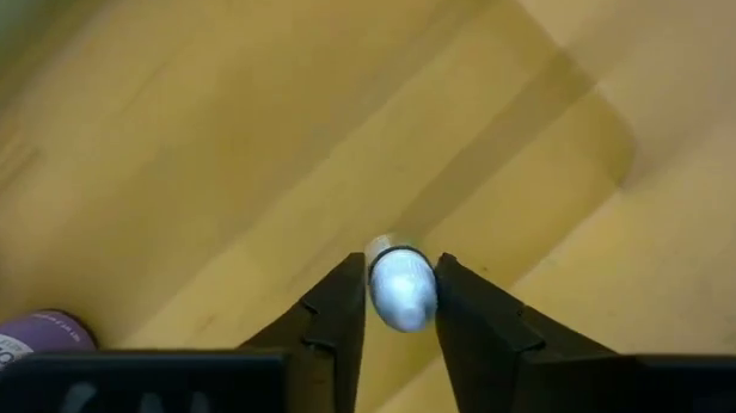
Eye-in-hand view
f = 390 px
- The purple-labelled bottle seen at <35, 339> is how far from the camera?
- That's 11.7 centimeters.
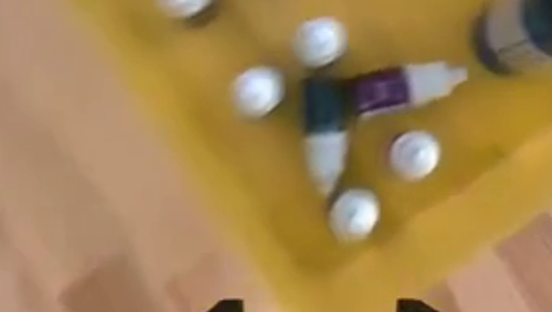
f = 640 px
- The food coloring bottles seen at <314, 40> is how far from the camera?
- That's 24.9 centimeters.
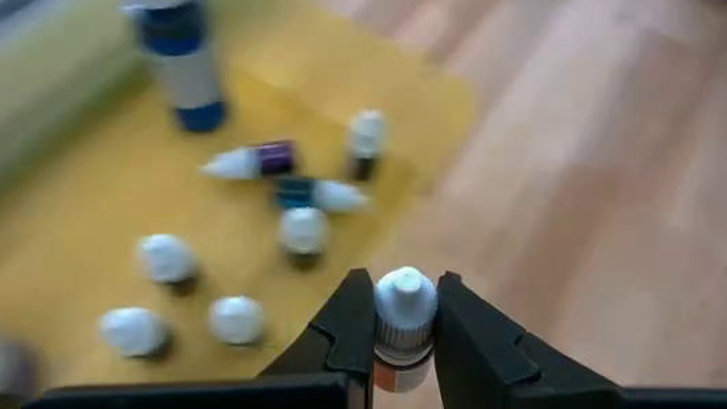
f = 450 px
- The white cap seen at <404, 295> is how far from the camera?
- That's 8.7 centimeters.
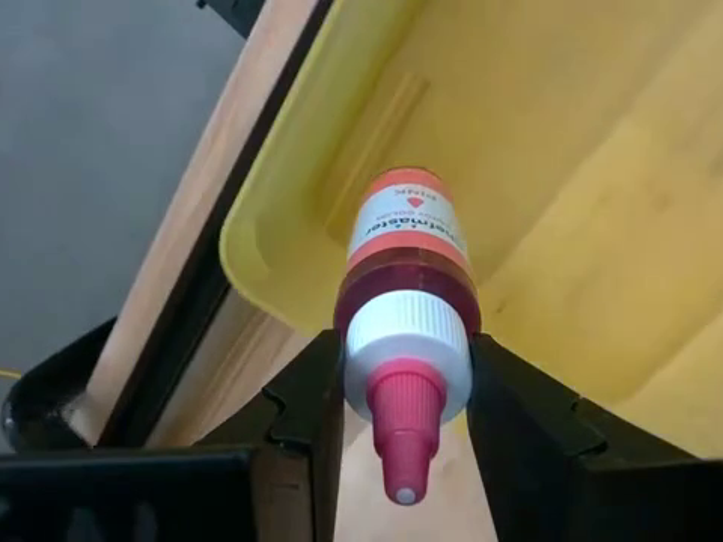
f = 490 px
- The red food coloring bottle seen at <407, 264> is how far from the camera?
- That's 11.0 centimeters.
